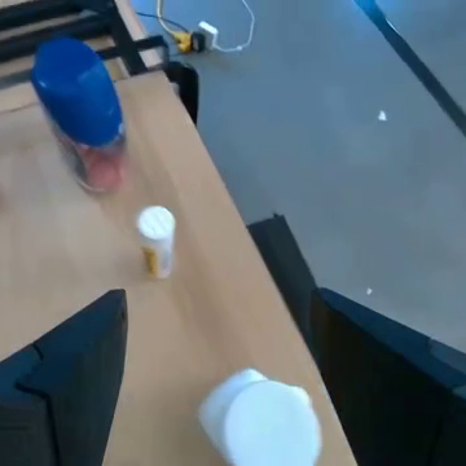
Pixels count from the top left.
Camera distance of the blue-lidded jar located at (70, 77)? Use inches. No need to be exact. 9 inches
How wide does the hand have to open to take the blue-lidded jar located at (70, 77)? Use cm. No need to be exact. 4 centimeters
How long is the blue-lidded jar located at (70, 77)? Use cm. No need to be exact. 10 centimeters
